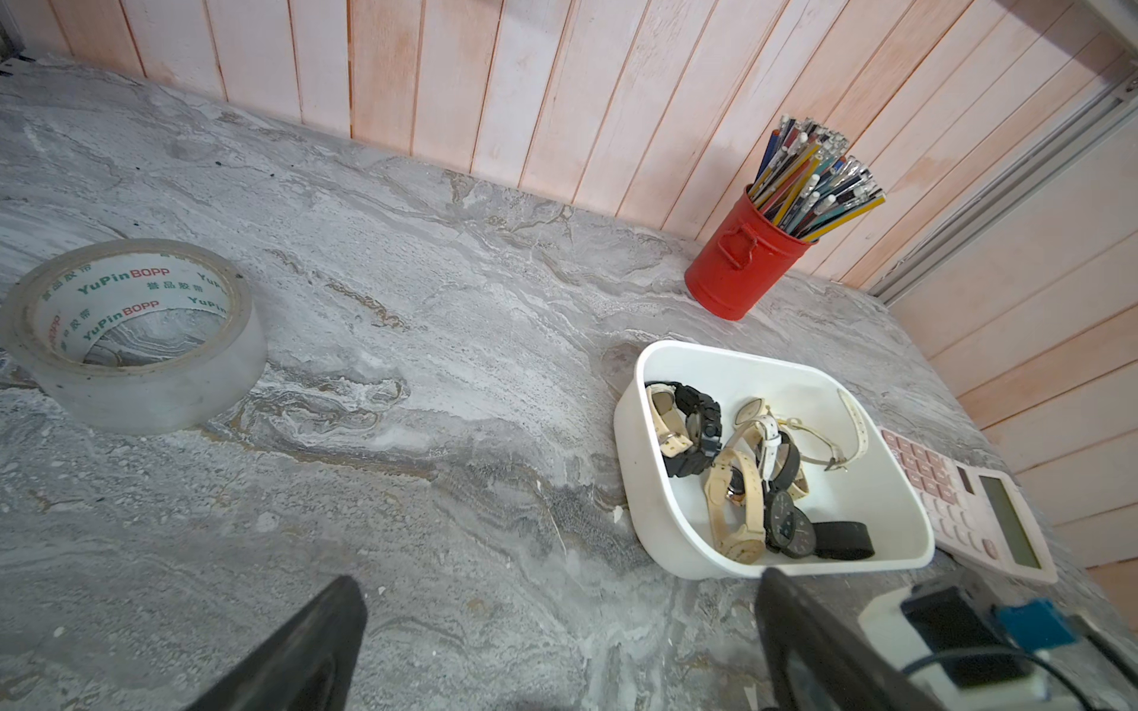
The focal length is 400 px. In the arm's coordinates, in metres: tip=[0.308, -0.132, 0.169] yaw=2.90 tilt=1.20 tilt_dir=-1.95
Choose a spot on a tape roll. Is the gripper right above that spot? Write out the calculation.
Tape roll: pixel (108, 282)
Where the gripper would land: (456, 664)
Offset right in the picture ≈ -0.227 m
Offset up in the picture ≈ 0.155 m
Picture right, in the arm's axes = (cos(yaw), sin(yaw)) = (cos(2.90), sin(2.90)) = (-0.971, 0.239)
Picture up, in the arm's axes = (-sin(yaw), cos(yaw)) = (-0.239, -0.971)
Move = offset right × picture right + offset up × picture up = -0.227 × (-0.971, 0.239) + 0.155 × (-0.239, -0.971) = (0.183, -0.205) m
New position = tip + move = (0.308, -0.132) + (0.183, -0.205) = (0.491, -0.337) m
Length of the move = √(0.183² + (-0.205)²) = 0.275 m
Lined up (within 0.02 m)? 0.275 ≥ 0.02, so no
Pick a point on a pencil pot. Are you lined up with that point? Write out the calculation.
Pencil pot: pixel (748, 255)
Where the gripper would land: (456, 664)
Offset right in the picture ≈ 0.235 m
Offset up in the picture ≈ 0.329 m
Picture right, in the arm's axes = (cos(yaw), sin(yaw)) = (cos(2.90), sin(2.90)) = (-0.971, 0.239)
Picture up, in the arm's axes = (-sin(yaw), cos(yaw)) = (-0.239, -0.971)
Move = offset right × picture right + offset up × picture up = 0.235 × (-0.971, 0.239) + 0.329 × (-0.239, -0.971) = (-0.307, -0.263) m
New position = tip + move = (0.308, -0.132) + (-0.307, -0.263) = (0.001, -0.395) m
Length of the move = √((-0.307)² + (-0.263)²) = 0.404 m
Lined up (within 0.02 m)? 0.404 ≥ 0.02, so no
